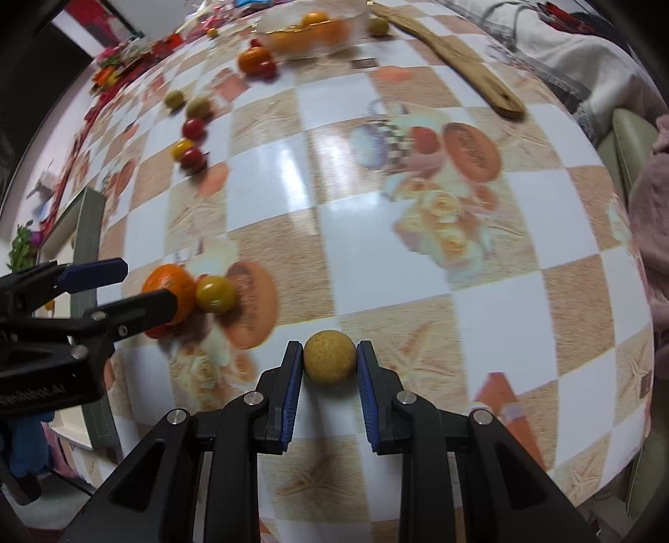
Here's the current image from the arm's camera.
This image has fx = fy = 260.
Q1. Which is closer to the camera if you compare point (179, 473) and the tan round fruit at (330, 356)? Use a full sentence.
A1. Looking at point (179, 473) and the tan round fruit at (330, 356), the camera sits closer to point (179, 473).

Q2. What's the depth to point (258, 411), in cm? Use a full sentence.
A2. In camera coordinates, point (258, 411) has a depth of 6.9 cm.

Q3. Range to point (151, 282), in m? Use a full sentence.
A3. Point (151, 282) sits 0.131 m from the camera.

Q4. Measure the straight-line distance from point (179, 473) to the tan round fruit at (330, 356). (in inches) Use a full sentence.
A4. The real-world distance between point (179, 473) and the tan round fruit at (330, 356) is approximately 2.9 in.

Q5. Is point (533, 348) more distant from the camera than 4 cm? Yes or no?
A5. Yes.

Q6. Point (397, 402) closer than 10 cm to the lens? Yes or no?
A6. Yes.

